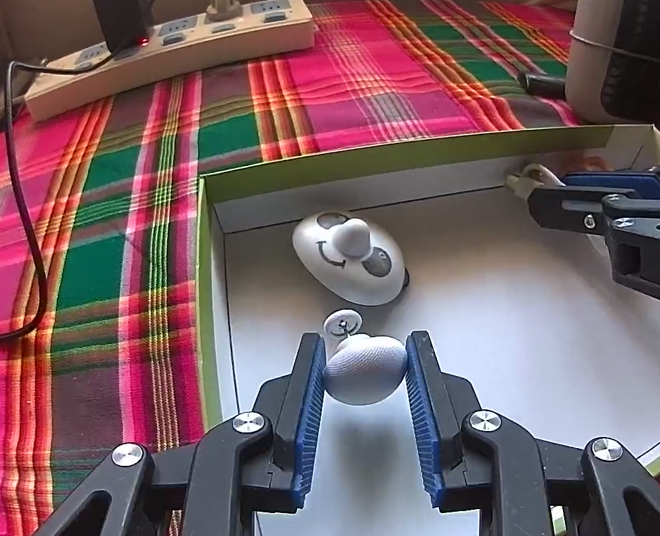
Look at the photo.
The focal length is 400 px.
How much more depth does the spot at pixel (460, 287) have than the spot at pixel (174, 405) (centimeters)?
2.0 cm
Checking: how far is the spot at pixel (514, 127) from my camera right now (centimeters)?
21.8 cm
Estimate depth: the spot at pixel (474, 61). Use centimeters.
27.1 cm
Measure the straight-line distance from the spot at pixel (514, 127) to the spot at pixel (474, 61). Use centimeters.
9.1 cm
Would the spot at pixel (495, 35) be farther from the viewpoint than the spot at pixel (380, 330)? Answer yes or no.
Yes
